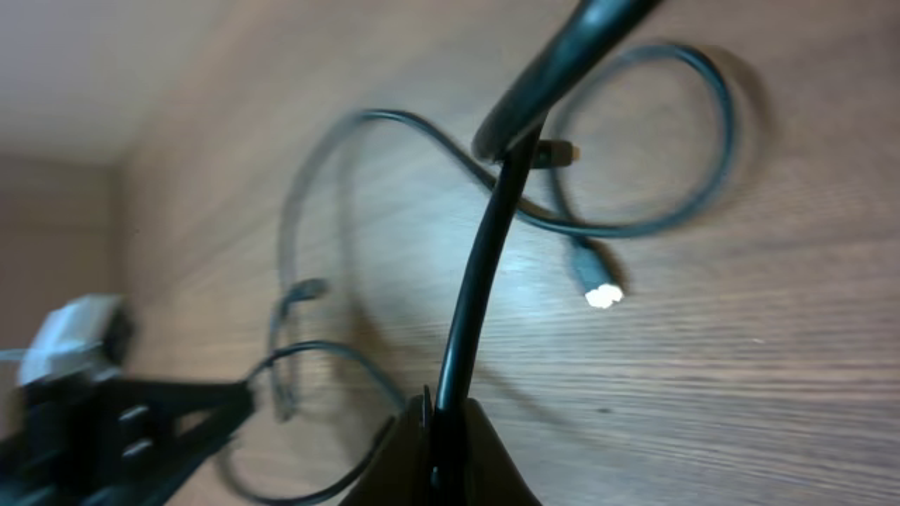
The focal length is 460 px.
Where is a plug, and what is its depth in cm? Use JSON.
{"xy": [592, 271], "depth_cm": 20.3}
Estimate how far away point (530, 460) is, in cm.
23.2
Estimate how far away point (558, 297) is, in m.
0.222
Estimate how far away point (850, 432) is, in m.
0.150
